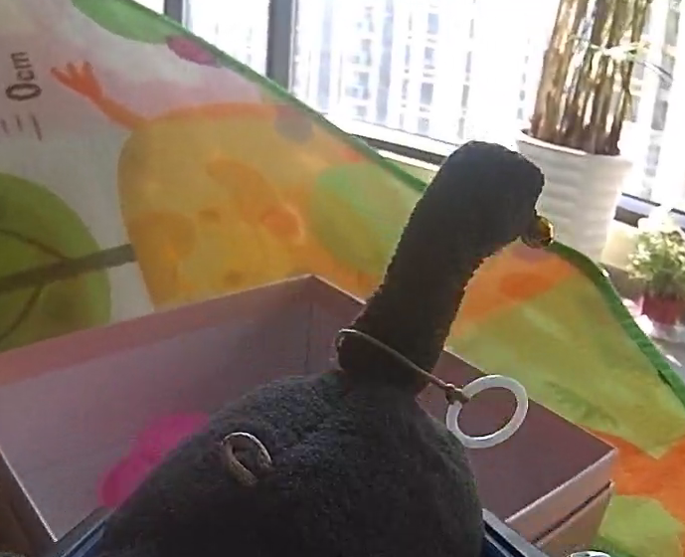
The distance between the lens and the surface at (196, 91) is 51.8 cm.
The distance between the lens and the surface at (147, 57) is 51.4 cm.
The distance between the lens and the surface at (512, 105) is 228.6 cm.
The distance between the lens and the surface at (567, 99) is 175.1 cm.
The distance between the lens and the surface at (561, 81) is 176.2 cm.
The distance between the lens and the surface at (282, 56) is 279.3 cm.
